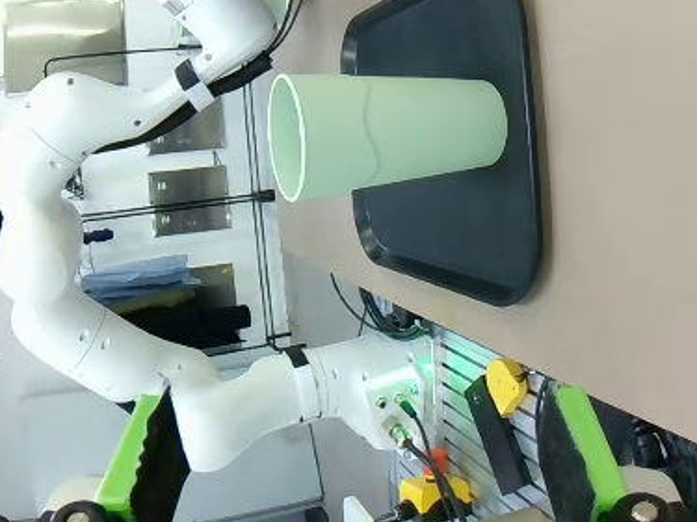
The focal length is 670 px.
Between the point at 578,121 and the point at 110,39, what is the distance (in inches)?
159.25

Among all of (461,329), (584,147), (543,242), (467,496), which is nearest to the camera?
(584,147)

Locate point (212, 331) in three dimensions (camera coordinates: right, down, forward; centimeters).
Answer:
(-85.1, 44.9, 419.2)

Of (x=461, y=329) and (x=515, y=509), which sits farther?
(x=515, y=509)

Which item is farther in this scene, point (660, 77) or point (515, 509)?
point (515, 509)

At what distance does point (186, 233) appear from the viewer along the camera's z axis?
13.743 ft

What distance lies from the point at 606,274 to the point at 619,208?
4.4 centimetres

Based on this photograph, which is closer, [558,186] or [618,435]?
[558,186]

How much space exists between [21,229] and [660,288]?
69.8cm

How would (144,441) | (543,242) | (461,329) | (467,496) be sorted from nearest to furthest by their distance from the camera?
(144,441), (543,242), (461,329), (467,496)

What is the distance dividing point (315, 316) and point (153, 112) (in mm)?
3191

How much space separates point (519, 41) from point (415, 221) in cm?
24.7

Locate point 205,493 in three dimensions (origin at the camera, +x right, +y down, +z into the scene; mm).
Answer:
(-1037, 1703, 4681)

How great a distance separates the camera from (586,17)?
0.374m

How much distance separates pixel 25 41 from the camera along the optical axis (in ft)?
12.040

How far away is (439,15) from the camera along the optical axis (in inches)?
20.97

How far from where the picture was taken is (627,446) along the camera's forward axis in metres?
0.589

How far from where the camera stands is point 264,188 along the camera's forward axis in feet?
14.160

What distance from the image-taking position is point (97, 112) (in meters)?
0.741

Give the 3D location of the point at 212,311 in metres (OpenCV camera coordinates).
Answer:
(-0.848, 0.319, 4.184)

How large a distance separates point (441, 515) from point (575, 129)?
67.6 cm

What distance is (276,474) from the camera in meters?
4.863

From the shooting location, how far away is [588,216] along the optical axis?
40.7 centimetres
